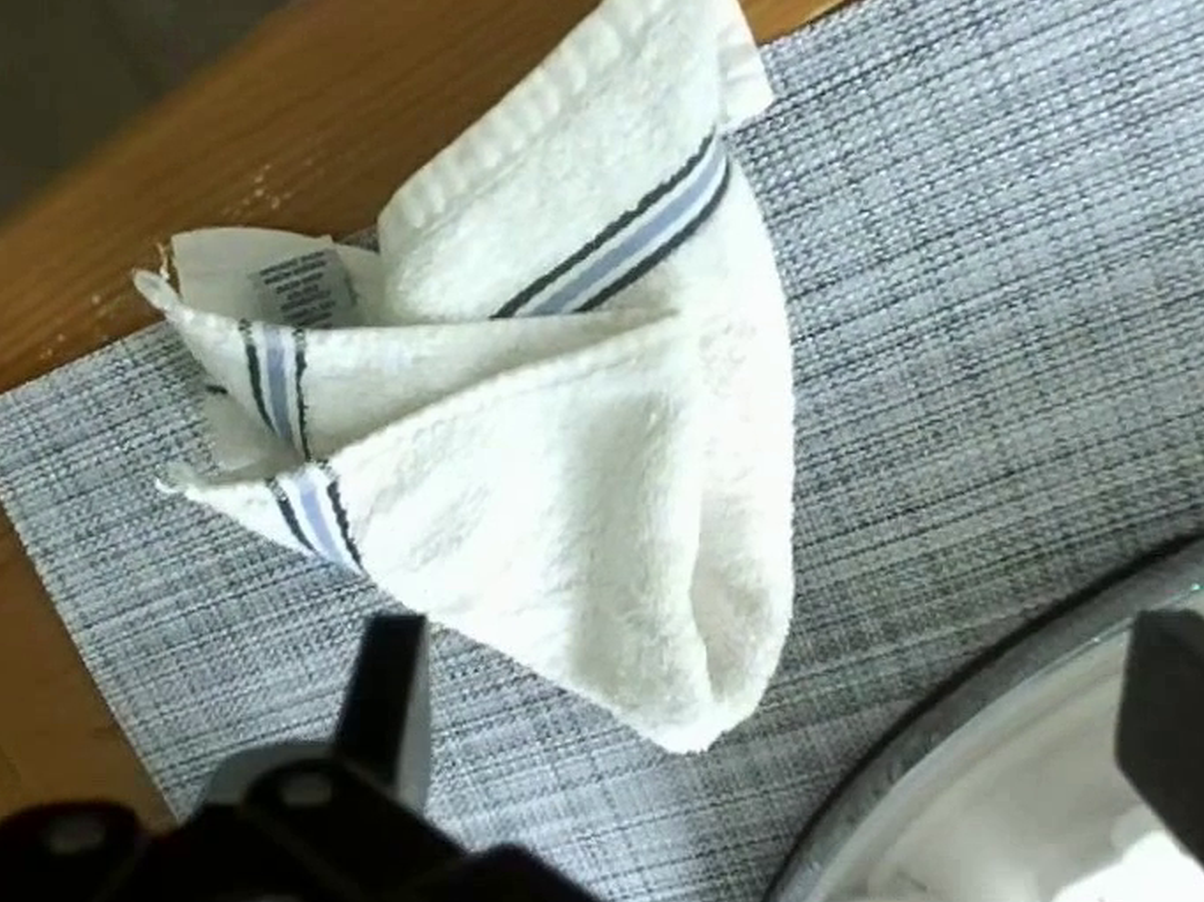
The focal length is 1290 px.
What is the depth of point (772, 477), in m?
0.342
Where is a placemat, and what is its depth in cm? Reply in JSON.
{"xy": [1153, 161], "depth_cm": 33.4}
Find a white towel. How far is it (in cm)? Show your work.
Position in the image: (502, 390)
Edge pixels: (207, 375), (786, 334)
Size in pixels = √((786 − 207)² + (375 − 334)²) = 580 px
Actual size ≈ 15.6 cm
Depth = focal length × actual size ÷ size in pixels = 1290 × 15.6 ÷ 580 = 34.7 cm
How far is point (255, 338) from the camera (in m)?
0.339
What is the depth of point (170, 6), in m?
1.059
